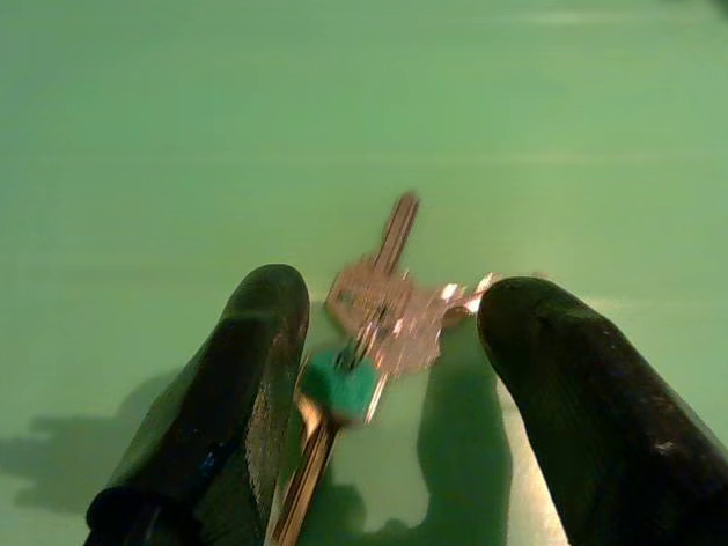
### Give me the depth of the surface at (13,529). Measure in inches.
4.1 inches.

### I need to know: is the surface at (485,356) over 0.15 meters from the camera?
No.

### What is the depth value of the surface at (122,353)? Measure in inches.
4.6 inches.

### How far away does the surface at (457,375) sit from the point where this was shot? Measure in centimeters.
11.1 centimeters.

